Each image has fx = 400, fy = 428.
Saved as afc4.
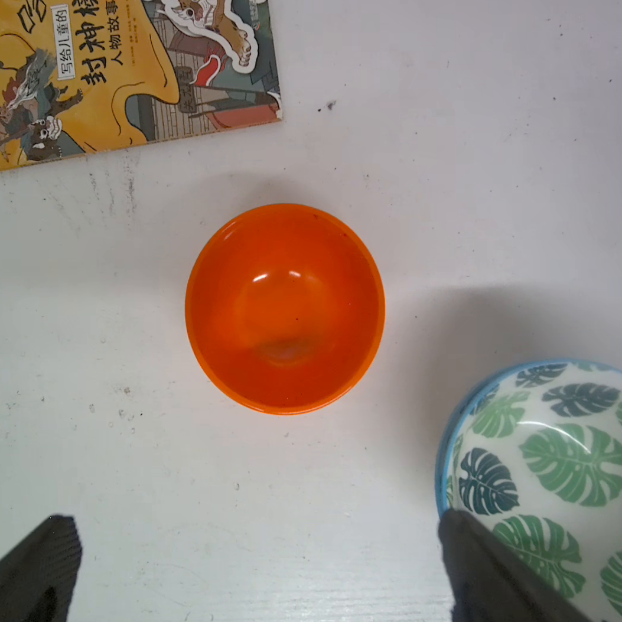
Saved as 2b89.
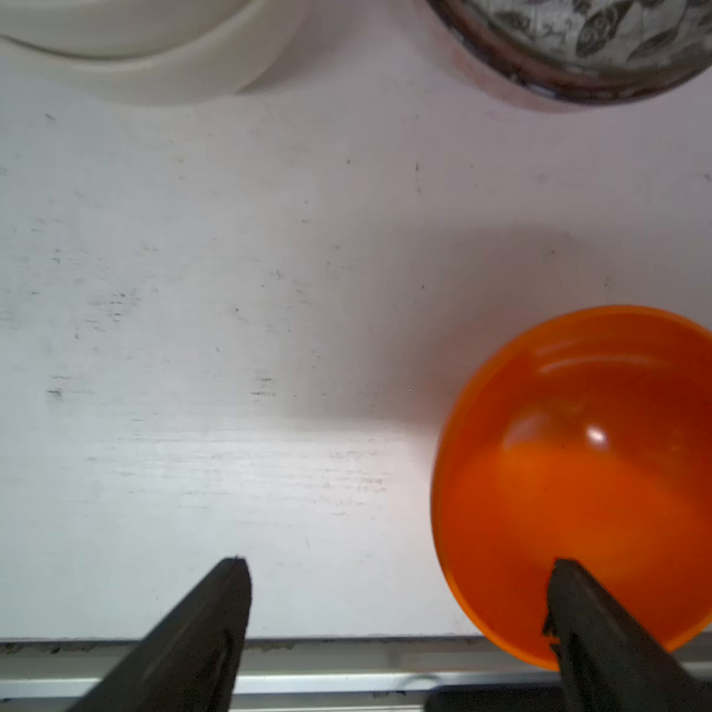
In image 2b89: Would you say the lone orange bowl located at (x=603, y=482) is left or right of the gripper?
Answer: right
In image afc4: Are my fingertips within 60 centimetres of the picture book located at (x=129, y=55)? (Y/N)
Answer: Y
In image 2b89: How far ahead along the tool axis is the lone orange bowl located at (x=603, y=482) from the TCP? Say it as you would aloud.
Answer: six centimetres
